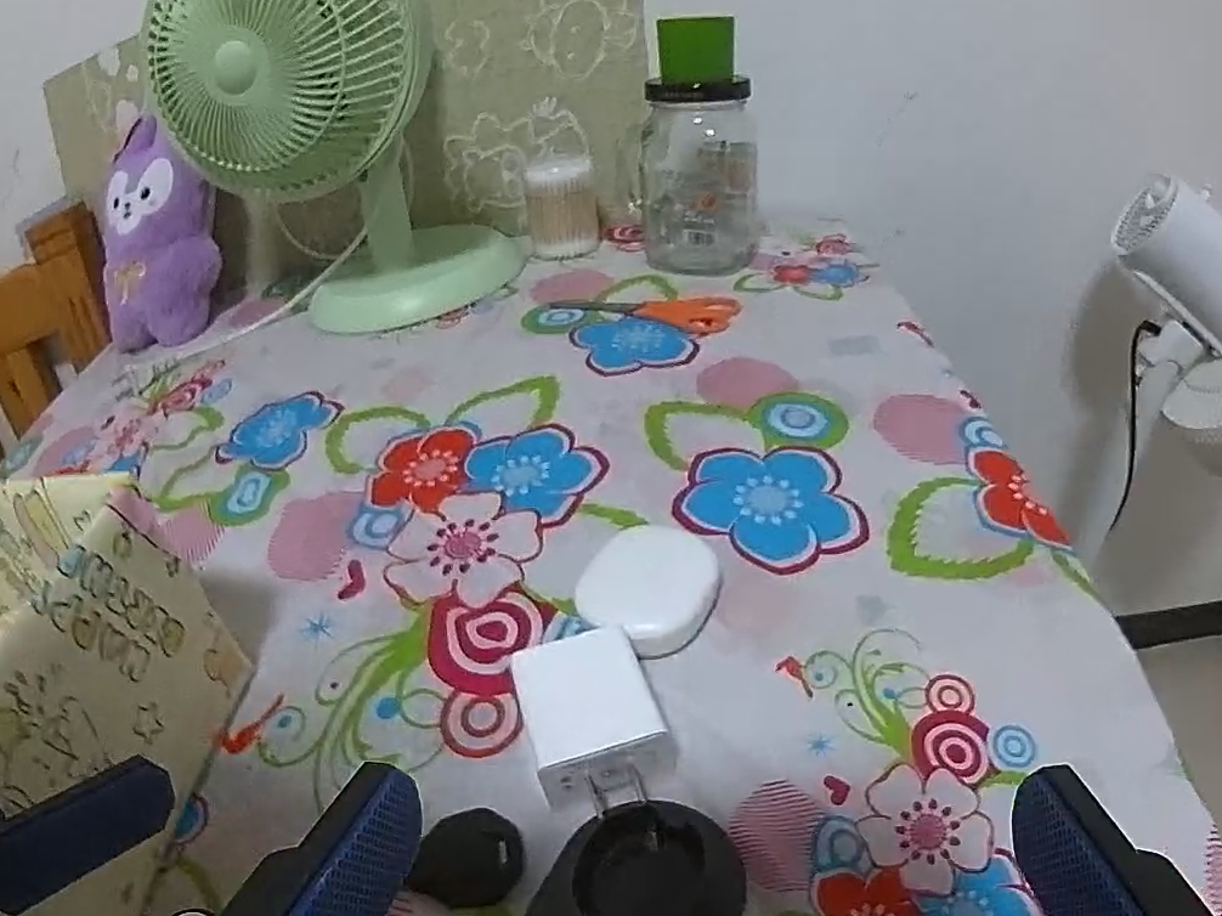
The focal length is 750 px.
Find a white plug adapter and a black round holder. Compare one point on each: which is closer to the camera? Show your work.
White plug adapter: at (595, 725), depth ~ 20.6 cm
Black round holder: at (635, 911), depth ~ 18.0 cm
Comparison: 18.0 < 20.6
Answer: black round holder
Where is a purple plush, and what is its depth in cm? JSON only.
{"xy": [163, 259], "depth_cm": 45.5}
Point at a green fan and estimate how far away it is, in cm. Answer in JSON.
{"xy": [284, 40], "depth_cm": 28.8}
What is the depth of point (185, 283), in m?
0.47
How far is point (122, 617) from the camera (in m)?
0.17
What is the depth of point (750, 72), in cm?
52.4
